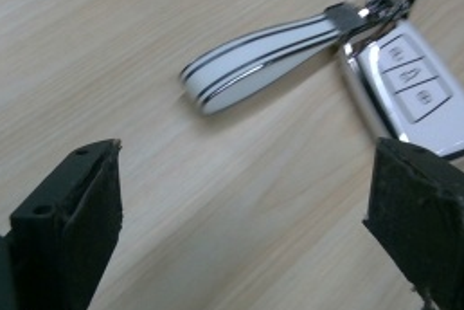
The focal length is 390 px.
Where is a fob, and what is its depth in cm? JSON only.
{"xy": [418, 109], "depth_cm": 15.1}
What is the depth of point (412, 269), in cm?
7.9
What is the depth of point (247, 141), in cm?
15.6
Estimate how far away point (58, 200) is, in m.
0.07
